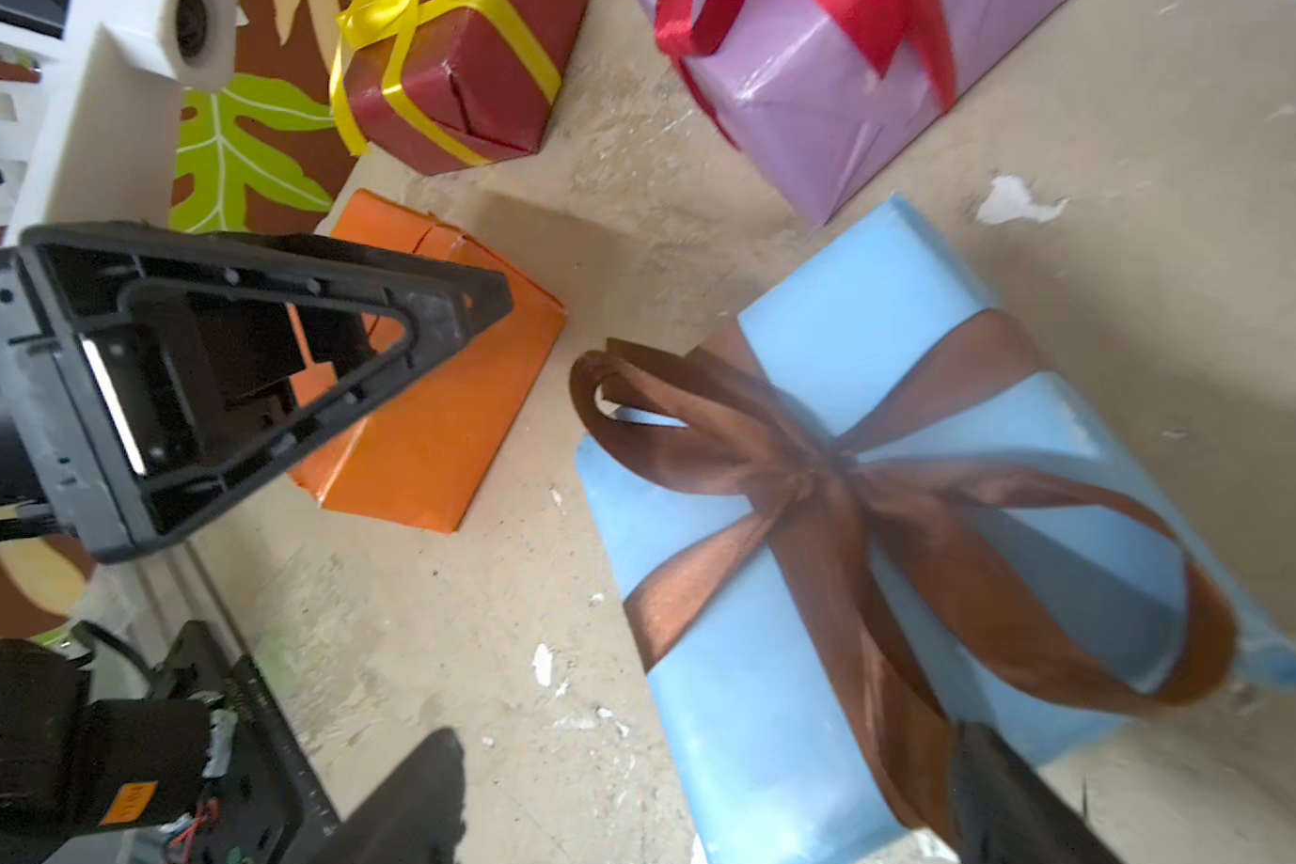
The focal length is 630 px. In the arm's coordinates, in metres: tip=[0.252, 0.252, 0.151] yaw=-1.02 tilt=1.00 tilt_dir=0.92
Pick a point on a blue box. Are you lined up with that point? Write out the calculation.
Blue box: at (785, 801)
Going straight down, the gripper lands at: (840, 750)
Offset right in the picture ~ -0.014 m
Offset up in the picture ~ -0.010 m
Picture right, in the arm's axes = (cos(yaw), sin(yaw)) = (cos(-1.02), sin(-1.02)) = (0.523, -0.852)
Picture up, in the arm's axes = (-sin(yaw), cos(yaw)) = (0.852, 0.523)
Move = offset right * picture right + offset up * picture up = -0.014 * (0.523, -0.852) + (-0.010) * (0.852, 0.523) = (-0.016, 0.007) m
Target = tip + move = (0.252, 0.252) + (-0.016, 0.007) = (0.236, 0.259) m
Distance to move = sqrt((-0.016)**2 + 0.007**2) = 0.017 m
Lined up (within 0.02 m)? 0.017 < 0.02, so yes
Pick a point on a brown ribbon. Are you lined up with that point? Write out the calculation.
Brown ribbon: at (829, 500)
Going straight down, the gripper lands at: (840, 750)
Offset right in the picture ~ 0.004 m
Offset up in the picture ~ 0.053 m
Picture right, in the arm's axes = (cos(yaw), sin(yaw)) = (cos(-1.02), sin(-1.02)) = (0.523, -0.852)
Picture up, in the arm's axes = (-sin(yaw), cos(yaw)) = (0.852, 0.523)
Move = offset right * picture right + offset up * picture up = 0.004 * (0.523, -0.852) + 0.053 * (0.852, 0.523) = (0.047, 0.024) m
Target = tip + move = (0.252, 0.252) + (0.047, 0.024) = (0.299, 0.276) m
Distance to move = sqrt(0.047**2 + 0.024**2) = 0.053 m
Lined up (within 0.02 m)? 0.053 >= 0.02, so no
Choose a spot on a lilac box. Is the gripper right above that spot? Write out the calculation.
Lilac box: at (816, 119)
Going straight down, the gripper lands at: (840, 750)
Offset right in the picture ~ 0.002 m
Offset up in the picture ~ 0.202 m
Picture right, in the arm's axes = (cos(yaw), sin(yaw)) = (cos(-1.02), sin(-1.02)) = (0.523, -0.852)
Picture up, in the arm's axes = (-sin(yaw), cos(yaw)) = (0.852, 0.523)
Move = offset right * picture right + offset up * picture up = 0.002 * (0.523, -0.852) + 0.202 * (0.852, 0.523) = (0.173, 0.104) m
Target = tip + move = (0.252, 0.252) + (0.173, 0.104) = (0.425, 0.356) m
Distance to move = sqrt(0.173**2 + 0.104**2) = 0.202 m
Lined up (within 0.02 m)? 0.202 >= 0.02, so no
